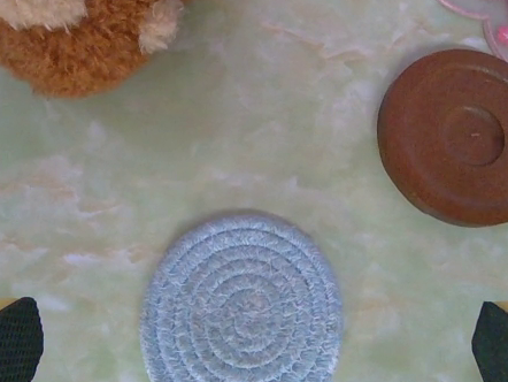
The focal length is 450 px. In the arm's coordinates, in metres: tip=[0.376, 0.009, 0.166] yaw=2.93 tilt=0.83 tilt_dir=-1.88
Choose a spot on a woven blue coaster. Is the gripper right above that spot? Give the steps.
Woven blue coaster: at (241, 316)
Spot straight below the gripper: (228, 297)
Offset right in the picture ≈ 0.007 m
Offset up in the picture ≈ -0.010 m
Picture right, in the arm's axes = (cos(yaw), sin(yaw)) = (cos(2.93), sin(2.93)) = (-0.978, 0.210)
Picture up, in the arm's axes = (-sin(yaw), cos(yaw)) = (-0.210, -0.978)
Move = offset right × picture right + offset up × picture up = 0.007 × (-0.978, 0.210) + (-0.010) × (-0.210, -0.978) = (-0.005, 0.011) m
Goal = tip + move = (0.376, 0.009) + (-0.005, 0.011) = (0.371, 0.020) m
Distance to move = √((-0.005)² + 0.011²) = 0.012 m
Lined up (within 0.02 m)? 0.012 < 0.02, so yes
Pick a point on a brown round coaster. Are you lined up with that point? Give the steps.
Brown round coaster: at (469, 136)
Spot straight below the gripper: (228, 297)
Offset right in the picture ≈ 0.143 m
Offset up in the picture ≈ 0.093 m
Picture right, in the arm's axes = (cos(yaw), sin(yaw)) = (cos(2.93), sin(2.93)) = (-0.978, 0.210)
Picture up, in the arm's axes = (-sin(yaw), cos(yaw)) = (-0.210, -0.978)
Move = offset right × picture right + offset up × picture up = 0.143 × (-0.978, 0.210) + 0.093 × (-0.210, -0.978) = (-0.159, -0.061) m
Goal = tip + move = (0.376, 0.009) + (-0.159, -0.061) = (0.217, -0.052) m
Distance to move = √((-0.159)² + (-0.061)²) = 0.170 m
Lined up (within 0.02 m)? 0.170 ≥ 0.02, so no
